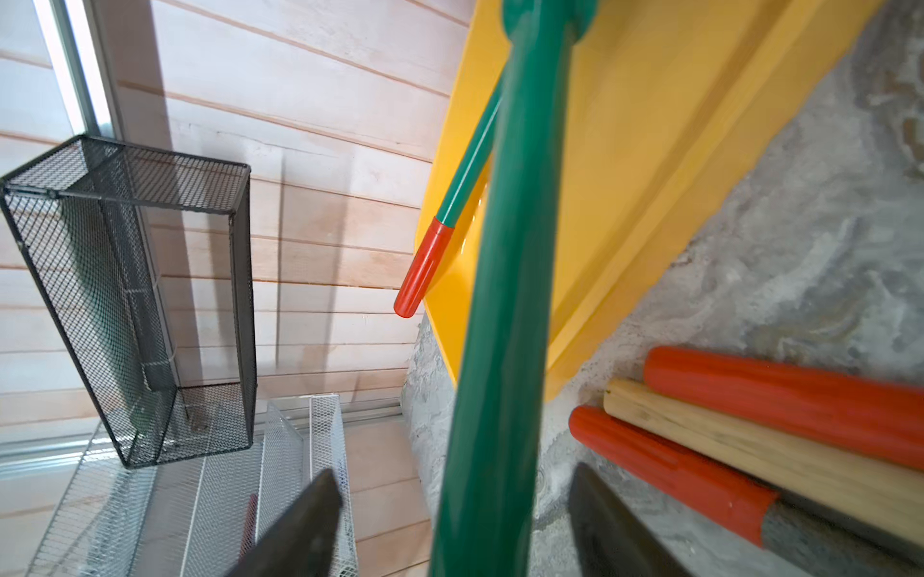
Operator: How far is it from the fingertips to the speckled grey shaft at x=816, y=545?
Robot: Looks like 15.4cm.
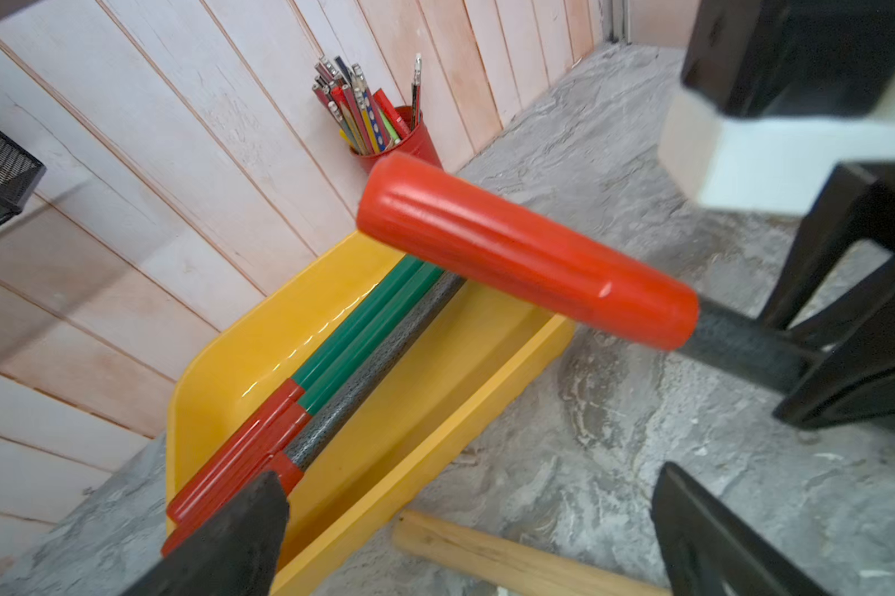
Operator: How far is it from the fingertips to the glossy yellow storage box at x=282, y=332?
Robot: Looks like 36.8cm.
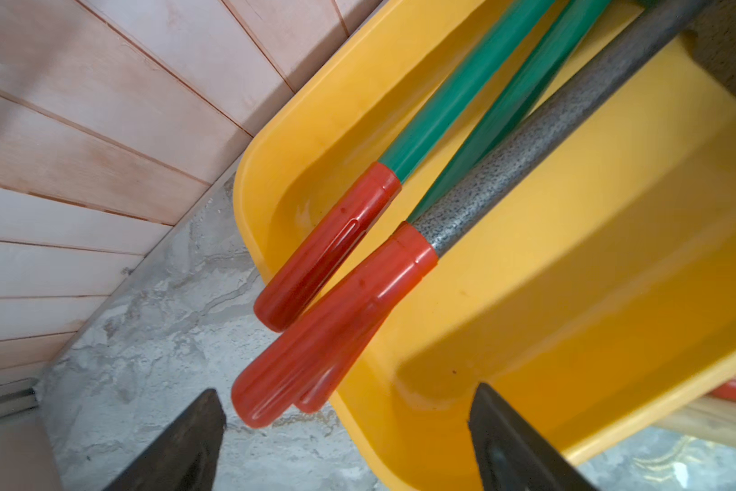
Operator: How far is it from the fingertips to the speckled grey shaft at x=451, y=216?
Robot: Looks like 9.1cm.
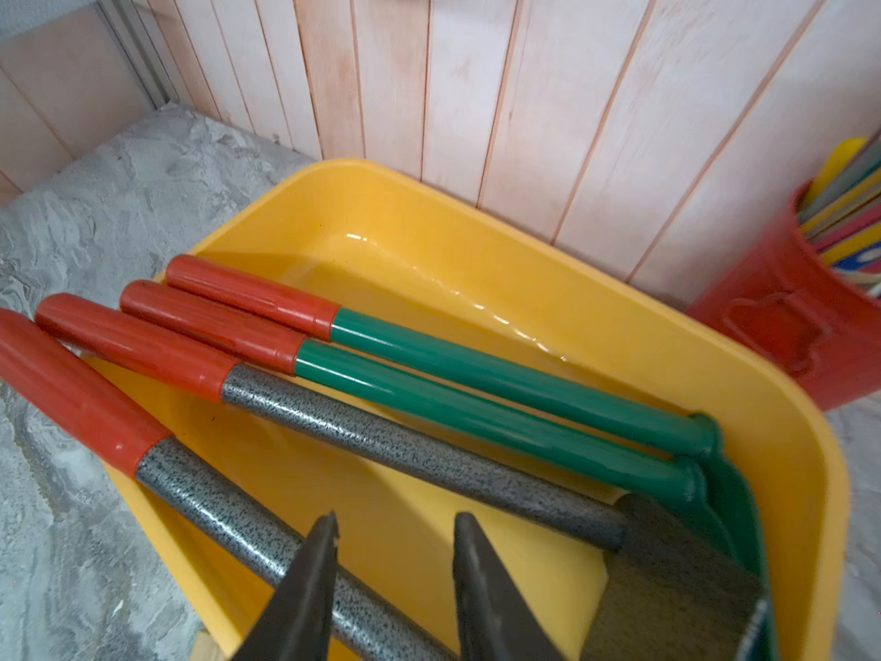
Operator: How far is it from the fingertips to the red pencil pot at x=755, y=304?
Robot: Looks like 22.0cm.
